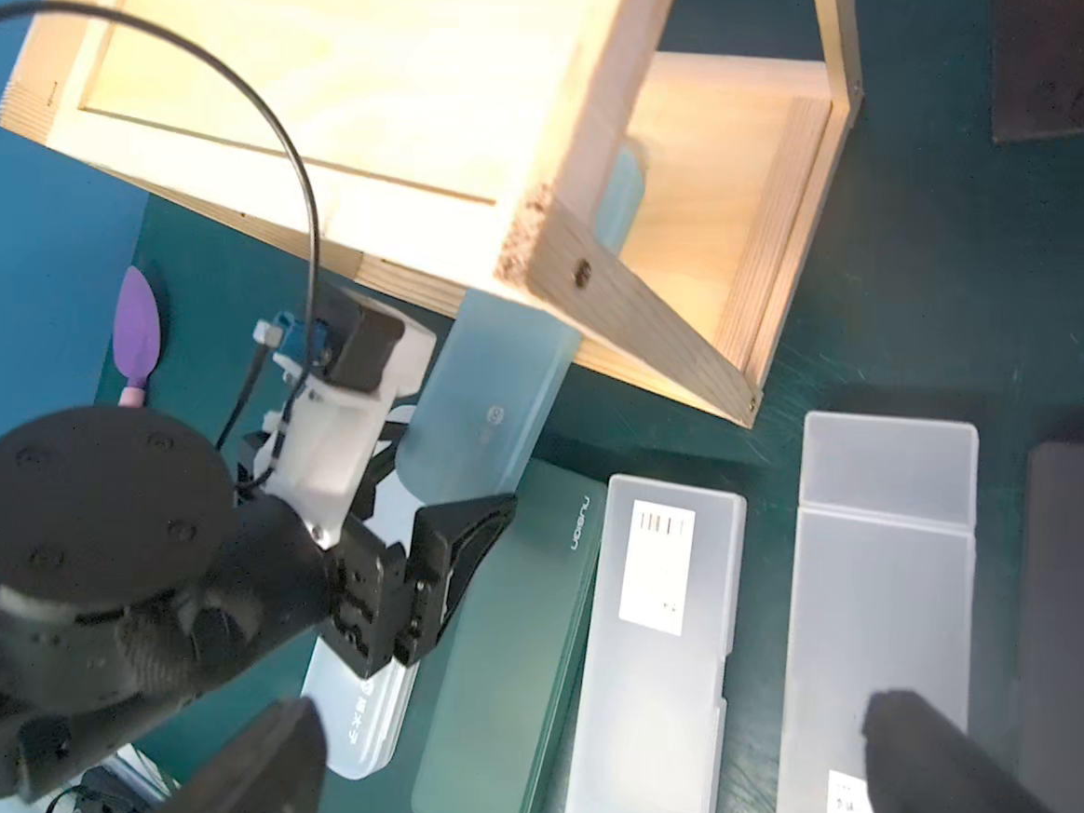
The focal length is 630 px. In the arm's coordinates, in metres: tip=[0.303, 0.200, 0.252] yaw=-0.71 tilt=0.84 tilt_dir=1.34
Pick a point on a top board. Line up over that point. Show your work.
Top board: at (356, 25)
Where the gripper would land: (799, 633)
Offset right in the image ~ -0.092 m
Offset up in the image ~ 0.181 m
Image right, in the arm's axes = (cos(yaw), sin(yaw)) = (cos(-0.71), sin(-0.71)) = (0.758, -0.652)
Image up, in the arm's axes = (-sin(yaw), cos(yaw)) = (0.652, 0.758)
Move = offset right * image right + offset up * image up = -0.092 * (0.758, -0.652) + 0.181 * (0.652, 0.758) = (0.048, 0.197) m
Target = tip + move = (0.303, 0.200) + (0.048, 0.197) = (0.351, 0.397) m
Distance to move = sqrt(0.048**2 + 0.197**2) = 0.203 m
Already lined up (within 0.02 m)? 0.203 >= 0.02, so no
